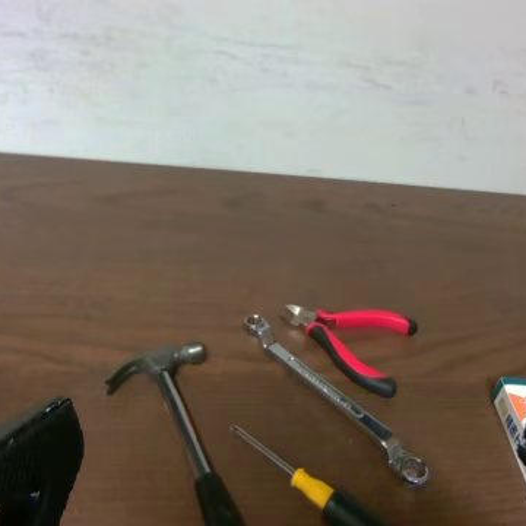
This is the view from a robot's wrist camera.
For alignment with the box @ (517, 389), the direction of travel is right.
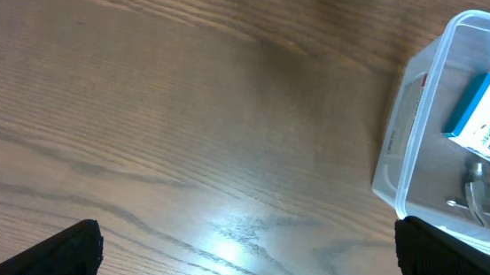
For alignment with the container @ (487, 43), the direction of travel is right.
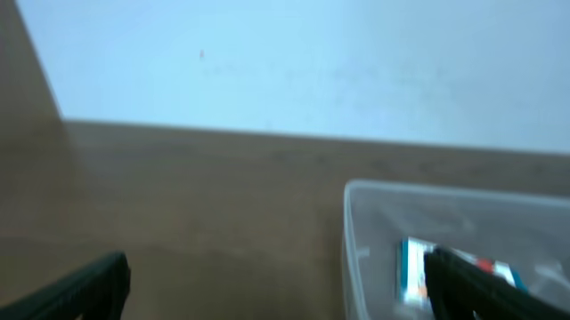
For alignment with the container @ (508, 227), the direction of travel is right.
